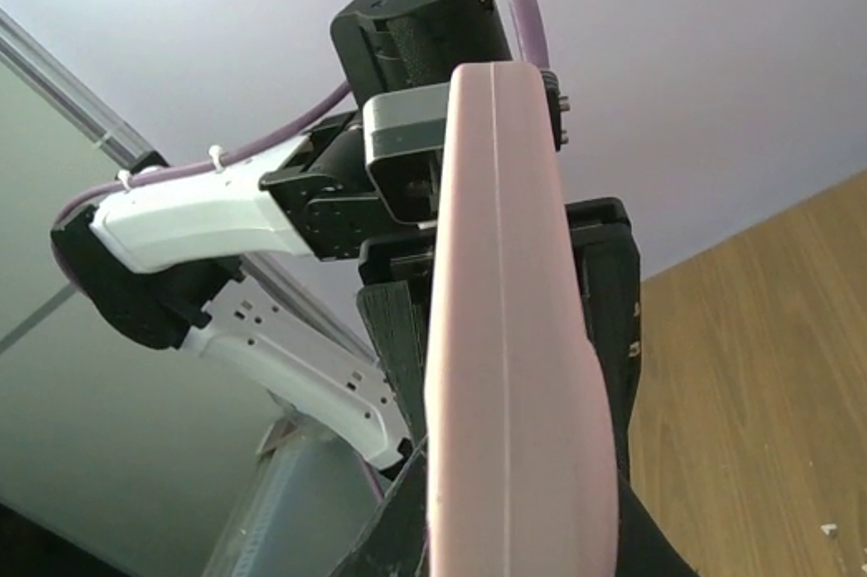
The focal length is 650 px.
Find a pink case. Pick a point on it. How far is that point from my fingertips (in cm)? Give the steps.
Where the fingertips would meet: at (509, 462), depth ≈ 9.6 cm
Pink case: at (524, 486), depth ≈ 5.6 cm
Forward = object depth - fingertip depth = 5.6 - 9.6 = -4.0 cm
Right of the fingertips ≈ 0.1 cm
Down from the fingertips ≈ -1.2 cm
Straight-line distance = √(forward² + right² + down²) = √((-4.0)² + 0.1² + (-1.2)²) = 4.2 cm
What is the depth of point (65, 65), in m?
0.726
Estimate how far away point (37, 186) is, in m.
0.859
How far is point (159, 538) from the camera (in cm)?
132.3
